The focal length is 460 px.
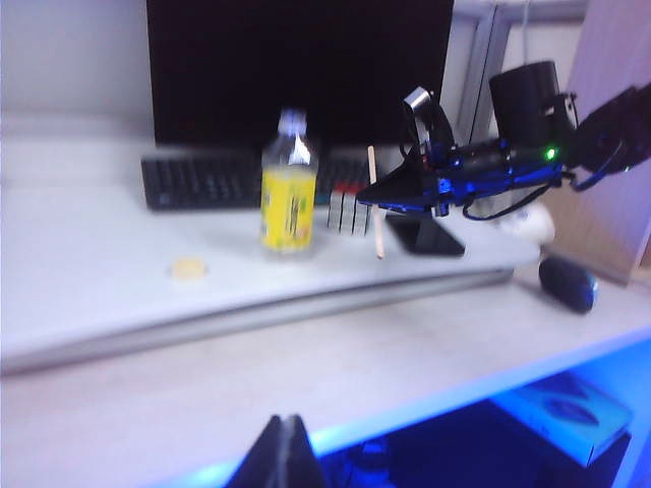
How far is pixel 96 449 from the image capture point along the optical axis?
1.150 feet

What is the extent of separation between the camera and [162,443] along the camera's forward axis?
36.2 centimetres

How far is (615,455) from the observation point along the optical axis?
2.913 ft

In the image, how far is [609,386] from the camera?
2.944 feet

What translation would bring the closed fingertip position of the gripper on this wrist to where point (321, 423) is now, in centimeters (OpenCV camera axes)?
(-0.1, 11.7, 30.6)

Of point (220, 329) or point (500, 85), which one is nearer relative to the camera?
point (500, 85)

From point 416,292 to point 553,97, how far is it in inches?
11.53

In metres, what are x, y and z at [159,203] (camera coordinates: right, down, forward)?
(-0.258, -0.061, 0.682)

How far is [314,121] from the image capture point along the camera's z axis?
84.5 centimetres

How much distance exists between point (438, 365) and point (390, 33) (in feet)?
2.02

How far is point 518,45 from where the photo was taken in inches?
42.71

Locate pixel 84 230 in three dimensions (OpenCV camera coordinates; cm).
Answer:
(-32.1, -1.9, 59.9)

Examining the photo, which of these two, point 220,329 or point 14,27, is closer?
point 220,329

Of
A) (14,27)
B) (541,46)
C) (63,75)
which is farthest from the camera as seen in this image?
(541,46)

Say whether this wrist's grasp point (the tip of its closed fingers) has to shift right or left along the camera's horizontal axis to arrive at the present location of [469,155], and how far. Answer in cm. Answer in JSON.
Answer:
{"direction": "right", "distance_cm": 14.2}

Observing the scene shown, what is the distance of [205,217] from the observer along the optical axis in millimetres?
689

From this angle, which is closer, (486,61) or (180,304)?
(180,304)

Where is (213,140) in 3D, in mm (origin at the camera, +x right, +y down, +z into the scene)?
(-205, -177, 785)

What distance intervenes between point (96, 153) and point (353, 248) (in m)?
0.48

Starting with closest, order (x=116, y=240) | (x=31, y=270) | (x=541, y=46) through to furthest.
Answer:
(x=31, y=270)
(x=116, y=240)
(x=541, y=46)

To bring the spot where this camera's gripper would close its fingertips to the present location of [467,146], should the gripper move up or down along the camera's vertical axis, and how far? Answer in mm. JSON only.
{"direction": "up", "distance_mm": 137}

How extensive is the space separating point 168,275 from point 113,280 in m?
0.05

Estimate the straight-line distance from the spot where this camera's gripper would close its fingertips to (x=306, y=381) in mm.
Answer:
368

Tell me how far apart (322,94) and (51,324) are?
594mm

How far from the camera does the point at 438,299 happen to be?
2.097 ft

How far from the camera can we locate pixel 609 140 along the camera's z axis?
40.2cm

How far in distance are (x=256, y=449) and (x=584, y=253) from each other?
2.764 ft
